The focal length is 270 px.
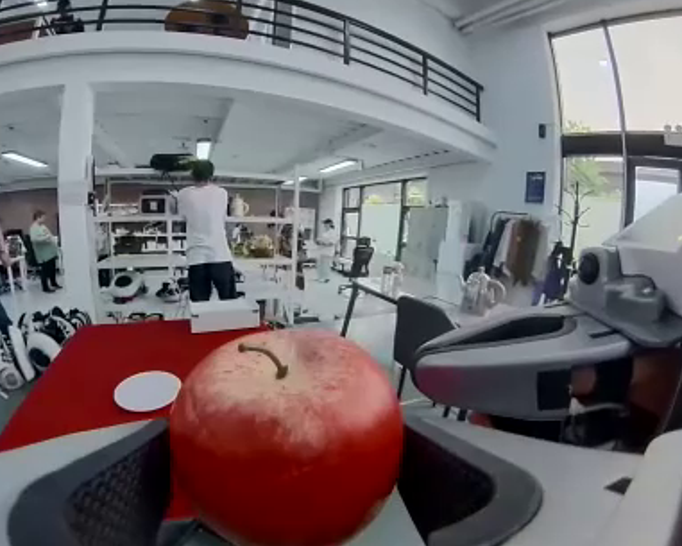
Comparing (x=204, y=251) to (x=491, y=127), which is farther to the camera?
(x=491, y=127)

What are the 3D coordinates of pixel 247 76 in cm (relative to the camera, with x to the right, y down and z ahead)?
(-77.7, -184.6, 210.5)

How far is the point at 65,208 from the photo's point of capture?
150.3 centimetres

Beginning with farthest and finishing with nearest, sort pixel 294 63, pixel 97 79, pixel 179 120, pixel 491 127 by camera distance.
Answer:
pixel 491 127, pixel 179 120, pixel 294 63, pixel 97 79

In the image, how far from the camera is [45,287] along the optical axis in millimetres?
2971

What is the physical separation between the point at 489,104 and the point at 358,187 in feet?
9.766

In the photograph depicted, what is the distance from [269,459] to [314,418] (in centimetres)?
1.7

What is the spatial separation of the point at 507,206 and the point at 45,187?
8862 mm

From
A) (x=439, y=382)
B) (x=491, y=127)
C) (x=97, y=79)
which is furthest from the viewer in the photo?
(x=491, y=127)

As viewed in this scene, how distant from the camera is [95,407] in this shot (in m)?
0.387

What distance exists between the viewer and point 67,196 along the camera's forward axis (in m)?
1.495

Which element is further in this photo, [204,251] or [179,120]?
[179,120]

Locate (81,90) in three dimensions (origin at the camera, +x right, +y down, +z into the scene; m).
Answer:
(-2.046, -1.606, 1.370)

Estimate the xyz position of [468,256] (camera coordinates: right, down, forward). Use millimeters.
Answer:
(2026, -265, 4265)

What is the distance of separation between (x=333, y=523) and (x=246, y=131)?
4.670 m

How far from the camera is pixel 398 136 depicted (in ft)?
13.954

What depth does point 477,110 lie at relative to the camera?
4132 mm

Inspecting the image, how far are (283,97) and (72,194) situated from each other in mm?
2122

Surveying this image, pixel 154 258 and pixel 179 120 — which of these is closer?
pixel 154 258

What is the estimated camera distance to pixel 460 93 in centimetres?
390.9

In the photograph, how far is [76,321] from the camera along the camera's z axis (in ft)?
4.878

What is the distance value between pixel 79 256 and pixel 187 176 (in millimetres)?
1222

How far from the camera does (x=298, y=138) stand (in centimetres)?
433.5
